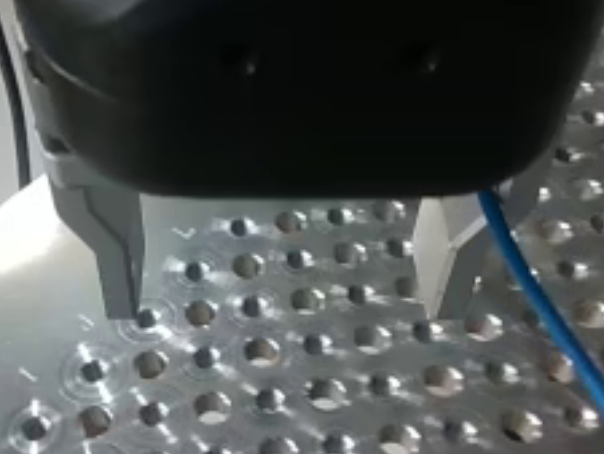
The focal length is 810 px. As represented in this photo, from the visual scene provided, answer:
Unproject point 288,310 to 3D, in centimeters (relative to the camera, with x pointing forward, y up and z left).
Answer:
(21.5, -2.2, 0.4)

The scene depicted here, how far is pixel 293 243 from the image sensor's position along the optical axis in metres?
0.23

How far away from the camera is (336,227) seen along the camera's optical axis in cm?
23.4

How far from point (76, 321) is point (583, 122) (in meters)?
0.17

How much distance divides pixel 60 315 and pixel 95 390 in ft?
0.08

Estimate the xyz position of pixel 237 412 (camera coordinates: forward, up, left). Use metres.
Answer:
(0.195, -0.045, 0.016)

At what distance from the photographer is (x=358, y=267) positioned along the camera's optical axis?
8.85 inches

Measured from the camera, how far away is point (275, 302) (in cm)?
21.6

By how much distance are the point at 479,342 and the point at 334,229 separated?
0.167ft

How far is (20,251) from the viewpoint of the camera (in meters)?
0.22

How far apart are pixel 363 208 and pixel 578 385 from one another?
0.07 m

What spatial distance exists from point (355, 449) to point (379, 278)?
50 mm

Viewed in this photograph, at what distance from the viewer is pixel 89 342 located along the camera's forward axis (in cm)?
20.6

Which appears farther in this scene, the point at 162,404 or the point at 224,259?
the point at 224,259

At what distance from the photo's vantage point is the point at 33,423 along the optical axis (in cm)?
19.0

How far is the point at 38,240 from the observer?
0.744 ft

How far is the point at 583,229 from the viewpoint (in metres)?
0.23

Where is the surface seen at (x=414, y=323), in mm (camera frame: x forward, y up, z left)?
(213, -25, -29)

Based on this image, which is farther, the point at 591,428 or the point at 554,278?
the point at 554,278

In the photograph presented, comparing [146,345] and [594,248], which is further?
[594,248]
